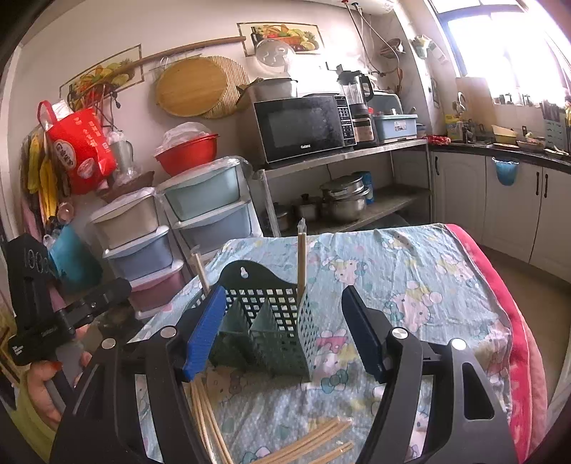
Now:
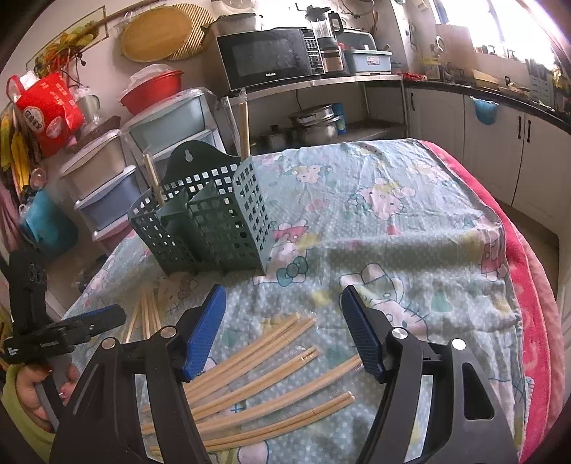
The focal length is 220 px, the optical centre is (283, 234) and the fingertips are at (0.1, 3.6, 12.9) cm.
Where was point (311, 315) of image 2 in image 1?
[349, 420]
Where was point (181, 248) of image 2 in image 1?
[235, 354]
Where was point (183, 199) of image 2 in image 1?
[238, 312]
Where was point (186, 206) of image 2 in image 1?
[249, 332]
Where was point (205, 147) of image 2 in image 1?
[262, 270]
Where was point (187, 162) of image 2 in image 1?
[242, 278]
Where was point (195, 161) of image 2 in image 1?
[251, 279]
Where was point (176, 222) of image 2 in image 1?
[234, 336]
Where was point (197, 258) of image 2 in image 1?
[248, 361]
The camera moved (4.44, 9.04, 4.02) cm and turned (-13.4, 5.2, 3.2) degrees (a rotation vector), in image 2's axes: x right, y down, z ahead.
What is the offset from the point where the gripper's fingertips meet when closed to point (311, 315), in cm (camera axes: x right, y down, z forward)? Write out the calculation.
Same point in image 1: (349, 420)
Lens distortion: too large to triangulate
Depth by eye ≈ 19.7 cm
Right of the camera ≈ 2.6 cm
Down from the camera ≈ 7.7 cm
Offset = (right, down, depth) - fingertips = (2.6, 7.7, 19.7) - (0.1, 3.6, 12.9) = (2.5, 4.1, 6.8) cm
Between the fingers? no
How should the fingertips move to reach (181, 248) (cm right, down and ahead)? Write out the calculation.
Same point in image 1: (235, 354)
Lens distortion: too large to triangulate
Depth by eye ≈ 26.4 cm
Right of the camera ≈ -13.2 cm
Down from the camera ≈ 1.8 cm
Offset = (right, down, depth) - fingertips = (-13.2, 1.8, 26.4) - (0.1, 3.6, 12.9) = (-13.3, -1.8, 13.5) cm
Between the fingers? no
